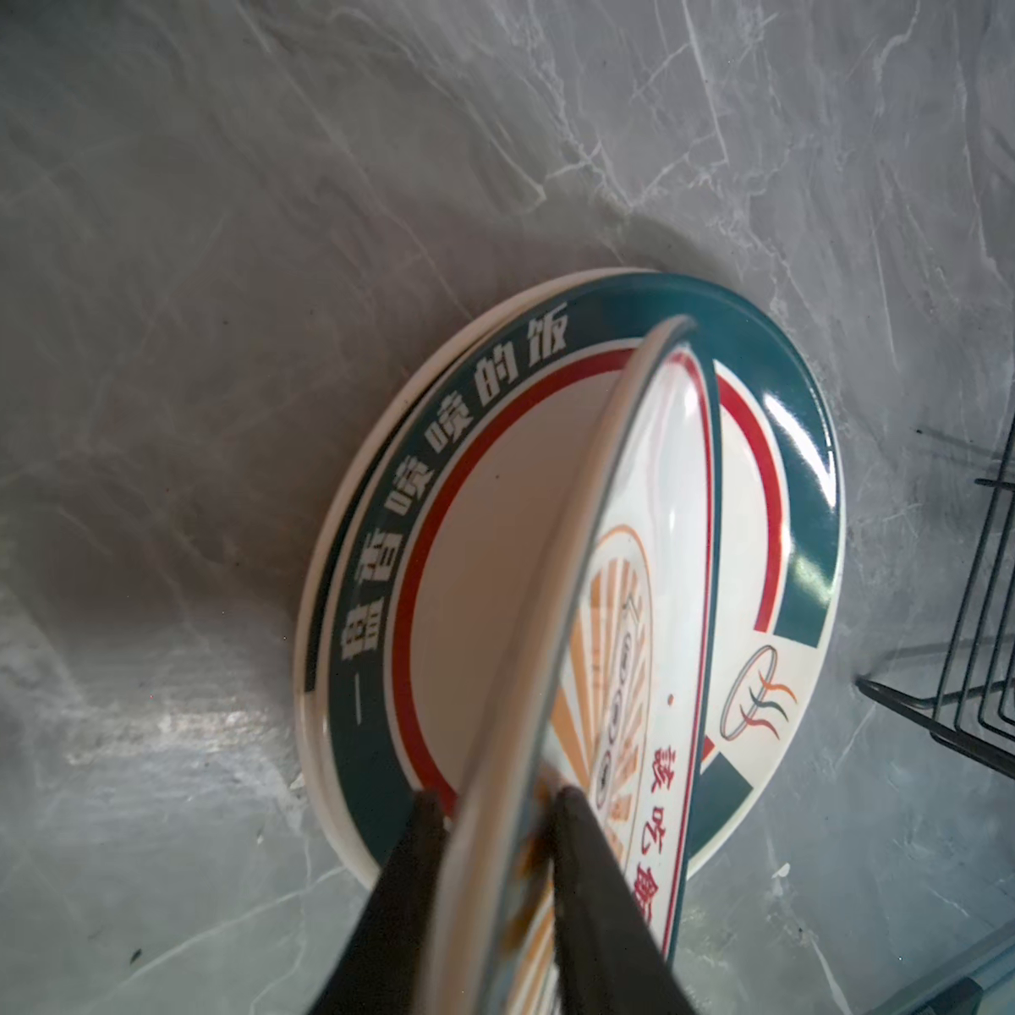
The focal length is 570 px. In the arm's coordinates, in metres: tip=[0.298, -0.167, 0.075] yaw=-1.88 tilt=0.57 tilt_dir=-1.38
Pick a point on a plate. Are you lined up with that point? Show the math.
Plate: pixel (410, 622)
Where the gripper would land: (401, 698)
Gap right in the image ≈ 0.003 m
Gap up in the image ≈ 0.016 m
Image right, in the arm's axes = (cos(yaw), sin(yaw)) = (cos(-1.88), sin(-1.88)) = (-0.304, -0.953)
Image up, in the arm's axes = (-sin(yaw), cos(yaw)) = (0.953, -0.304)
Move = gap right * image right + gap up * image up = 0.003 * (-0.304, -0.953) + 0.016 * (0.953, -0.304) = (0.014, -0.008) m
Target = tip + move = (0.298, -0.167) + (0.014, -0.008) = (0.312, -0.175) m
Distance to move = sqrt(0.014^2 + (-0.008)^2) = 0.016 m
Lined up (within 0.02 m)? 0.016 < 0.02, so yes
